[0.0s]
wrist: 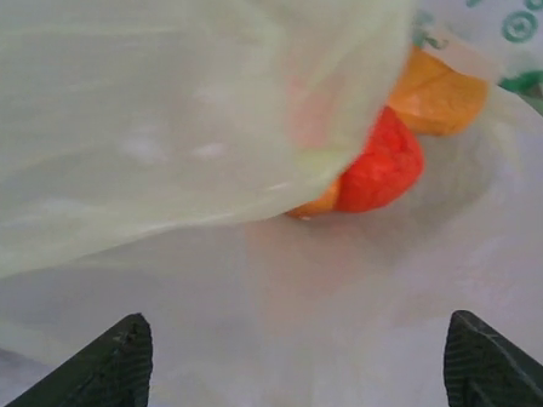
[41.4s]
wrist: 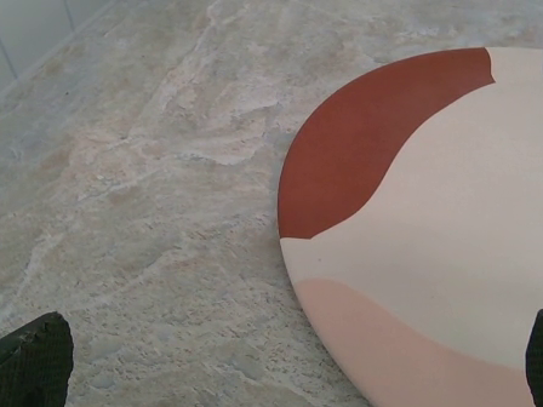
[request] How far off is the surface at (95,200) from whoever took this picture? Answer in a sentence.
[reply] It's 22 centimeters away.
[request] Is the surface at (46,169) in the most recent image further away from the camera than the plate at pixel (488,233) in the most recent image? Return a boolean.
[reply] true
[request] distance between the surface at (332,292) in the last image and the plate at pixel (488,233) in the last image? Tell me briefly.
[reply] About 7 centimeters, straight-line.
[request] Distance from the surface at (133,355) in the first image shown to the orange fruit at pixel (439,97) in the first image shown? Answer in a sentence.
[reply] That's roughly 25 centimeters.
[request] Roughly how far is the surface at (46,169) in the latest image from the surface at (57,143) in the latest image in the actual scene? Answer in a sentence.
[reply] That's roughly 2 centimeters.
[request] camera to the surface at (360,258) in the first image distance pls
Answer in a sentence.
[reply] It's roughly 28 centimeters from the lens.
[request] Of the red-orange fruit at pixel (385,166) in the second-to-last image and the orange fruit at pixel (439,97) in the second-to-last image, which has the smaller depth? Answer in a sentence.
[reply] That would be the red-orange fruit.
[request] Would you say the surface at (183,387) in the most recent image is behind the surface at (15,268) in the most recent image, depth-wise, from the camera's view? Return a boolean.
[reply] false
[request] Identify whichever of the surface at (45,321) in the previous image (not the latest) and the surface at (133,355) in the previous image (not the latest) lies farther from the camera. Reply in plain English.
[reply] Farther: the surface at (45,321) in the previous image (not the latest)
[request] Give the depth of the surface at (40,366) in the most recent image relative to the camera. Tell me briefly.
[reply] Around 9 centimeters.
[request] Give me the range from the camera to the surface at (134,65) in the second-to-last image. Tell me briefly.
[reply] Estimated at 23 centimeters.
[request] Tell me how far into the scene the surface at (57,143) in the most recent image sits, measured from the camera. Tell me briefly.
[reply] Maybe 25 centimeters.
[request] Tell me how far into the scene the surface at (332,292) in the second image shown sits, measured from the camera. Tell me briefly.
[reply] Approximately 17 centimeters.
